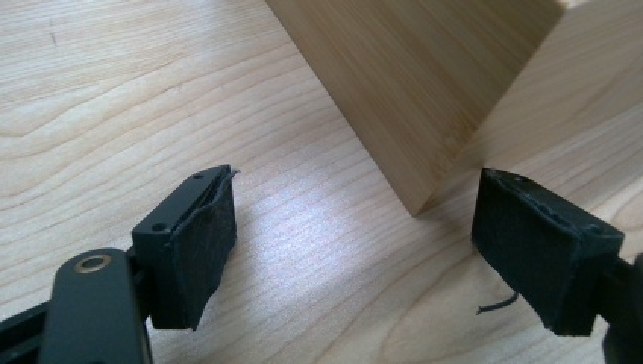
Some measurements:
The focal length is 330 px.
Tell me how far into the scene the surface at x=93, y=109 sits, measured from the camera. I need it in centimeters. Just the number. 12.5
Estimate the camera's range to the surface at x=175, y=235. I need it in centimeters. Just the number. 6.1
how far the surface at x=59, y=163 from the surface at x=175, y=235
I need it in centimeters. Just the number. 8.4
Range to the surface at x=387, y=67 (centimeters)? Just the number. 8.6
